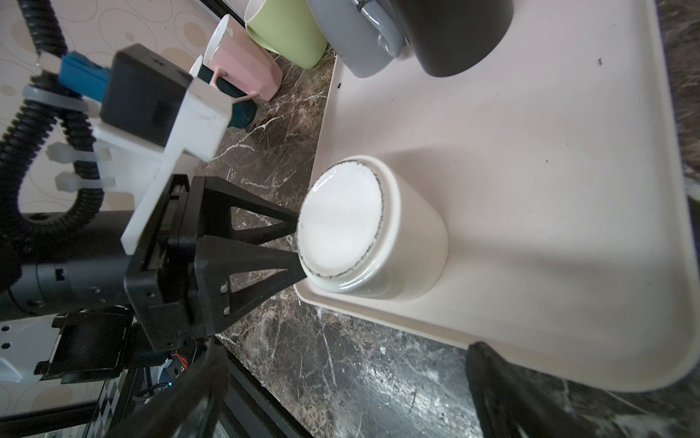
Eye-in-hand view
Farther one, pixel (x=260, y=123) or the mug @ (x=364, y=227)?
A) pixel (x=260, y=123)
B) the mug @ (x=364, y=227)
A
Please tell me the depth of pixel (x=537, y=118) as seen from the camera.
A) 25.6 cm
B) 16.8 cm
B
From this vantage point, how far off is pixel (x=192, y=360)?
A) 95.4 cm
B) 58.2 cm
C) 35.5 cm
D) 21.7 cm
C
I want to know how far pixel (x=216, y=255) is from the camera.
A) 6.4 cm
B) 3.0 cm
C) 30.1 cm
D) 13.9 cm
D
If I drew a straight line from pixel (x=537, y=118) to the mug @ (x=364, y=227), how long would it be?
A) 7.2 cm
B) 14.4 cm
B
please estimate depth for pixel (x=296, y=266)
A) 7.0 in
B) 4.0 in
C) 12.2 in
A
